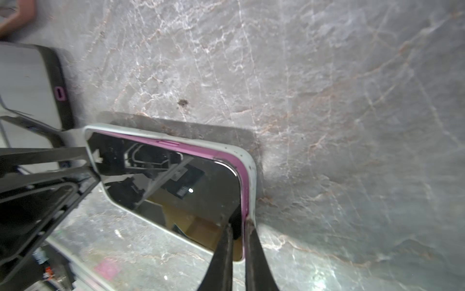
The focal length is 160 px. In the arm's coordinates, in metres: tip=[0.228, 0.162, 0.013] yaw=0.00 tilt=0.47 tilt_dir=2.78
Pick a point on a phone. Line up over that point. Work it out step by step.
Phone: at (184, 183)
Where the gripper would land: (236, 233)
Gap right in the picture ≈ -0.035 m
Gap up in the picture ≈ 0.022 m
Picture right, in the arm's axes = (cos(yaw), sin(yaw)) = (cos(0.00), sin(0.00)) = (1.000, 0.000)
Picture up, in the arm's axes = (-sin(yaw), cos(yaw)) = (0.000, 1.000)
Move = gap right * picture right + gap up * picture up = -0.035 * (1.000, 0.000) + 0.022 * (0.000, 1.000) = (-0.035, 0.022) m
Target = tip + move = (0.228, 0.162) + (-0.035, 0.022) = (0.193, 0.184) m
Length of the move = sqrt((-0.035)^2 + 0.022^2) = 0.041 m
Already lined up (within 0.02 m)? 0.041 >= 0.02, so no
